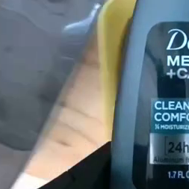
Where along the depth axis is the dark grey mini bottle seen at [172, 102], counting from the camera? ~65 millimeters
Find the distance between pixel [21, 96] and the dark grey mini bottle seen at [172, 102]. ~199 millimeters
From pixel [76, 116], how far is pixel [7, 32]? ~95 millimeters
am i right that pixel [7, 32] is further from camera than pixel [167, 169]
Yes or no? yes
Pixel [28, 136] — depth? ~248 millimeters
